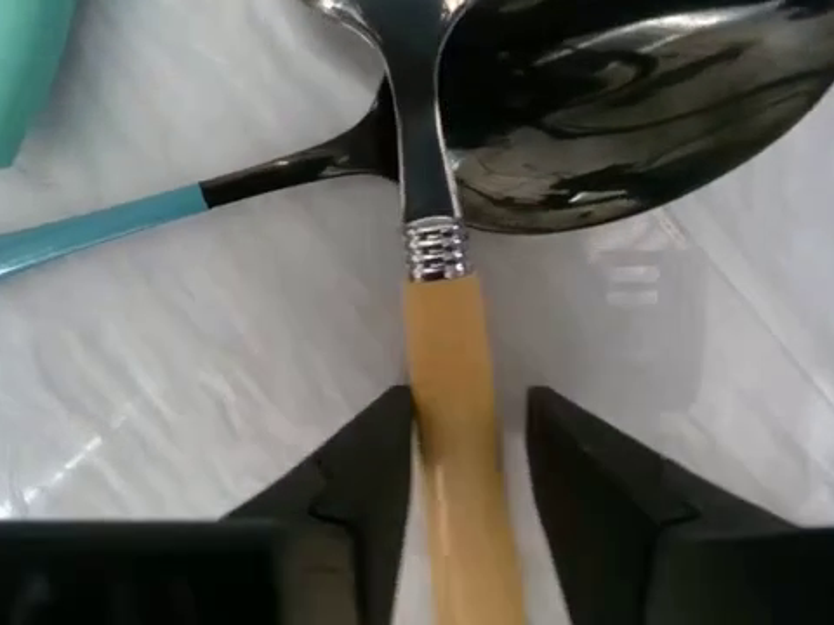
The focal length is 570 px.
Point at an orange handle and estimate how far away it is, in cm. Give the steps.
Position in the image: (476, 578)
Edges: (422, 458), (498, 450)
Size in the image = √((498 − 422)² + (458 − 450)²) = 76 px
True size ≈ 1.3 cm
Depth = focal length × true size / size in the image = 570 × 1.3 / 76 = 9.8 cm
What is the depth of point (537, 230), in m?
0.10
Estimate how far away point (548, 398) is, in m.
0.10
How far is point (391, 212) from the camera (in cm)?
10.1
